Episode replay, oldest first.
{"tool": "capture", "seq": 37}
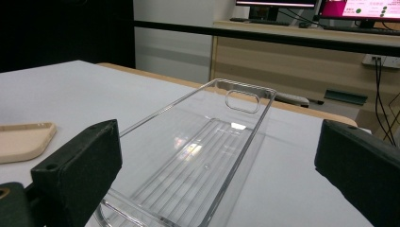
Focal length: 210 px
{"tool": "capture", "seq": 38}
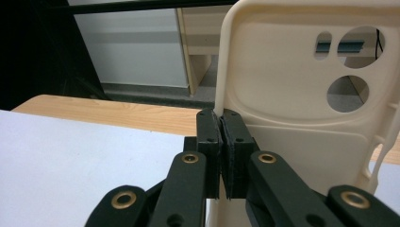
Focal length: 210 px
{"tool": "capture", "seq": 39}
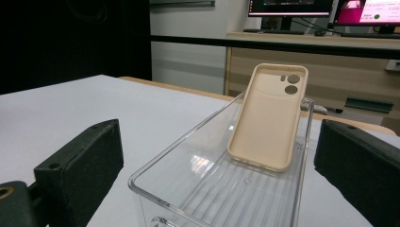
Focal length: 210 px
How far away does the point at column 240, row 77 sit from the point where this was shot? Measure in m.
approximately 1.56 m
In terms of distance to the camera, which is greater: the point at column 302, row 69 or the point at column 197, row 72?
the point at column 197, row 72
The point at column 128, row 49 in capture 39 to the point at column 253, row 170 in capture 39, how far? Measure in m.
approximately 1.52 m
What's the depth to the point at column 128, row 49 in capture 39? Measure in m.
approximately 1.54 m
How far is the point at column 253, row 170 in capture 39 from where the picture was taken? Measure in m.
approximately 0.25 m
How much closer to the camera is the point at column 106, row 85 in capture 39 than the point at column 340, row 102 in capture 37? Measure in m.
0.69 m
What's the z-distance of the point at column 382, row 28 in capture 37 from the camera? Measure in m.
approximately 1.38 m
